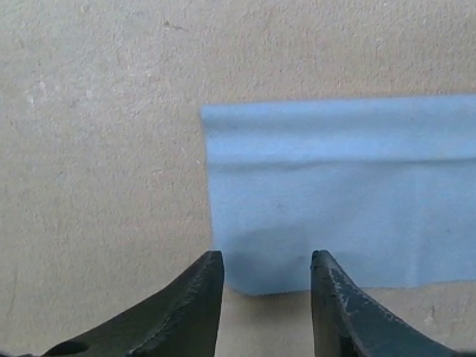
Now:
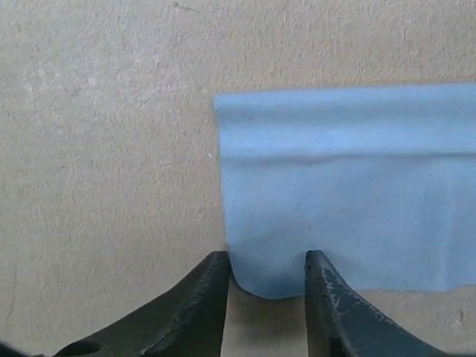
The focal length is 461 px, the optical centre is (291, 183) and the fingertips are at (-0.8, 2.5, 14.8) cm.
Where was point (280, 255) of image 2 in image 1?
[263, 254]
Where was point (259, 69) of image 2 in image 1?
[243, 82]
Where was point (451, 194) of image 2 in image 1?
[421, 198]
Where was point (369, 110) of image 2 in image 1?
[344, 120]
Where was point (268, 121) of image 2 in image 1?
[251, 130]
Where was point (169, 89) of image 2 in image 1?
[160, 100]
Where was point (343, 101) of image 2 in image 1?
[320, 112]
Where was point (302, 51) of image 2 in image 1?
[283, 66]
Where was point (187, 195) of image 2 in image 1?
[177, 199]
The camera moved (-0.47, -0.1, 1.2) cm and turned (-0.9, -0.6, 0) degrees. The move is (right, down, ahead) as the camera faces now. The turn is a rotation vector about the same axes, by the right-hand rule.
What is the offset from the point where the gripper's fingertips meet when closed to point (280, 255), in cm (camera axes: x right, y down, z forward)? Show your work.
Match in image 1: (263, 254)
Lens distortion: small
Without the rotation = (263, 254) rotated by (0.9, 0.6, 0) degrees = (268, 247)
Shift in x = 268 - 280 = -12 px
Pixels from centre = 268 - 291 = -23 px
Depth = (focal length * move right - pixels from centre * move ahead) / shift = (461 * (-0.47) - (-23) * 1.2) / (-12) = (-216.67 - (-27.6)) / (-12) = -189.07 / (-12) = 15.8 cm
Right of the camera = (x - centre x) * depth / focal length = (280 - 291) * 15.8 / 461 = -0.4 cm
Down from the camera = (y - centre y) * depth / focal length = (255 - 183) * 15.8 / 461 = 2.5 cm
Offset = (right, down, depth) - fingertips = (-0.4, 2.5, 15.8) - (-0.8, 2.5, 14.8) = (0.4, 0.0, 1.0) cm
Between the fingers? maybe
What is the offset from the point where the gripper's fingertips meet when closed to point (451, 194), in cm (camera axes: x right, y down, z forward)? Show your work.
Match in image 1: (421, 198)
Lens distortion: small
Without the rotation = (421, 198) rotated by (0.9, 0.6, 0) degrees = (426, 191)
Shift in x = 426 - 451 = -25 px
Pixels from centre = 426 - 291 = 135 px
Depth = (focal length * move right - pixels from centre * move ahead) / shift = (461 * (-0.47) - 135 * 1.2) / (-25) = (-216.67 - 162) / (-25) = -378.67 / (-25) = 15.1 cm
Right of the camera = (x - centre x) * depth / focal length = (451 - 291) * 15.1 / 461 = 5.2 cm
Down from the camera = (y - centre y) * depth / focal length = (194 - 183) * 15.1 / 461 = 0.4 cm
Offset = (right, down, depth) - fingertips = (5.2, 0.4, 15.1) - (-0.8, 2.5, 14.8) = (6.0, -2.1, 0.3) cm
Between the fingers? no
